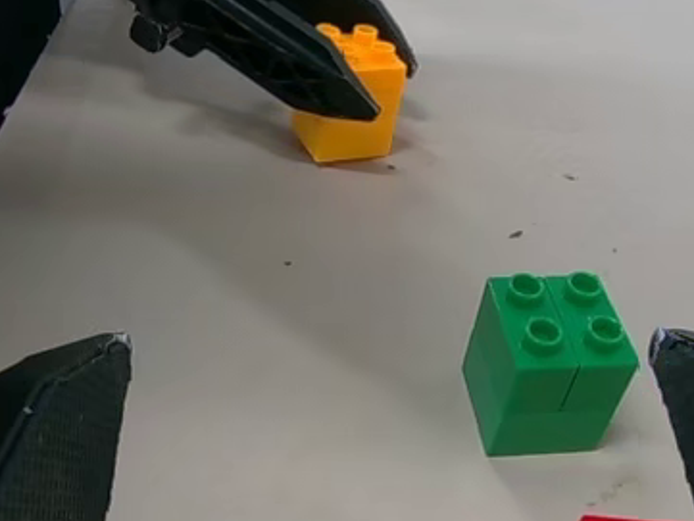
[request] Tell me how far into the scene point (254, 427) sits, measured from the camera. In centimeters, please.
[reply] 17.0 cm
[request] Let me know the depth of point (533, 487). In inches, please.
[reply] 6.6 in
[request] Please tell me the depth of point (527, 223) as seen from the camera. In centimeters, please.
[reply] 23.2 cm
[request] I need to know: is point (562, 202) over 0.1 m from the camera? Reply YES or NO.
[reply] YES
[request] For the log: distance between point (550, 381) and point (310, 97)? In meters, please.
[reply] 0.111 m
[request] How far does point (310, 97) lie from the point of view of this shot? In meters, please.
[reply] 0.222 m
